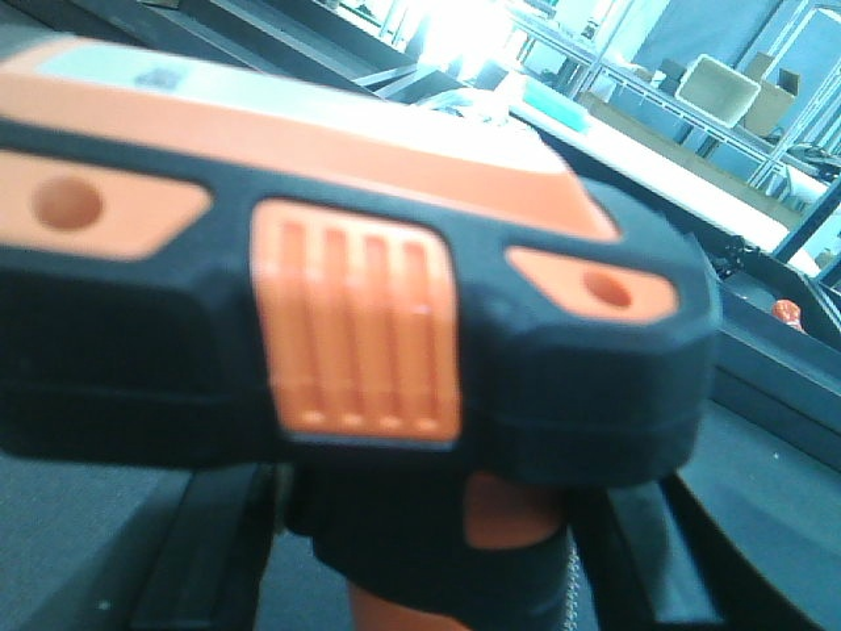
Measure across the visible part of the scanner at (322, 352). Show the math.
Actual span ≈ 6.0 cm
Edge pixels: (285, 519), (380, 102)
Span in pixels = √((380 - 285)² + (519 - 102)²) = 428 px
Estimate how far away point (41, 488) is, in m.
0.320
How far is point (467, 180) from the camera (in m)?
0.068
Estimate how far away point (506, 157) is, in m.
0.075
